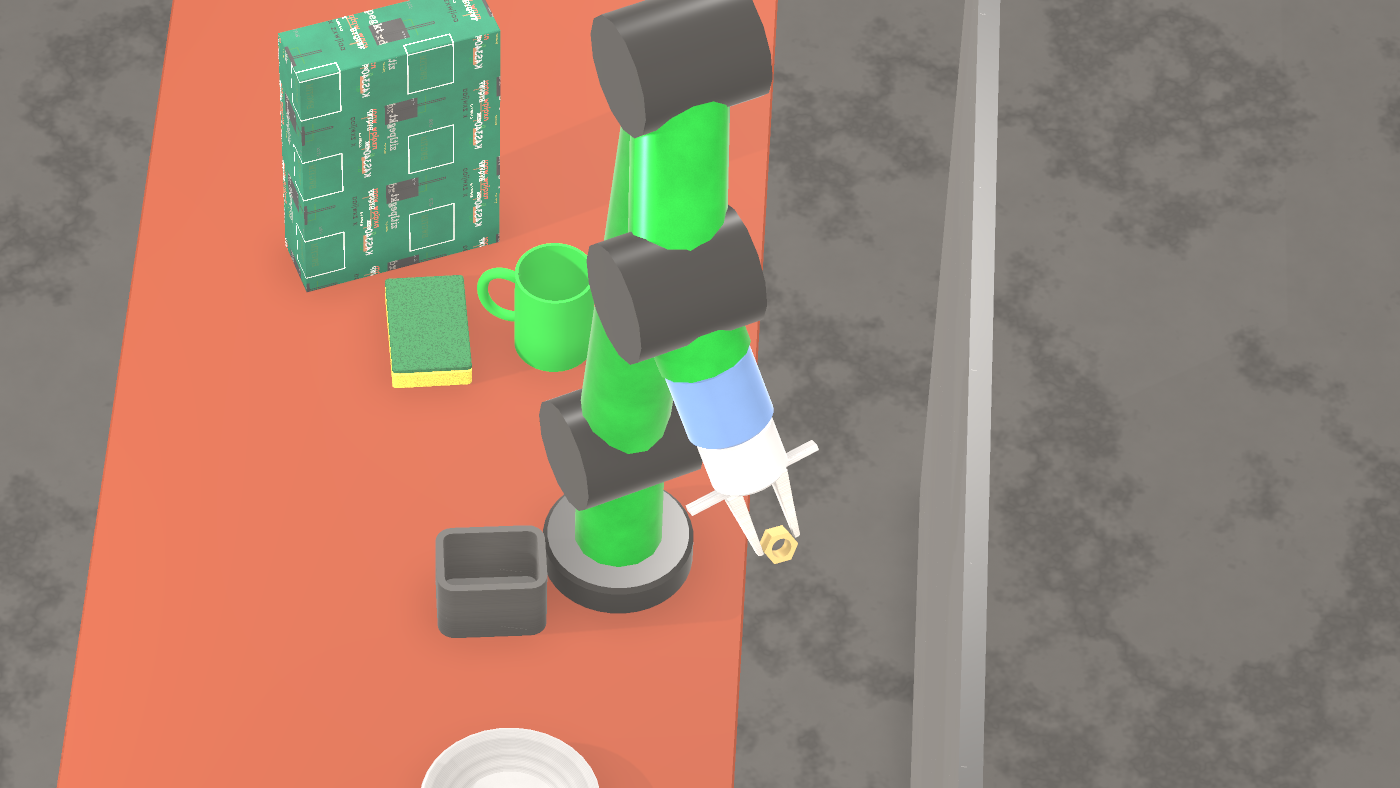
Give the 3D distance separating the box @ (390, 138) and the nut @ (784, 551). I'd say 0.71 m.
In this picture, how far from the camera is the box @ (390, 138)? Maybe 5.30 m.
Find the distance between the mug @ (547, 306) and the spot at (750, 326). Roughly 0.21 m in a straight line.
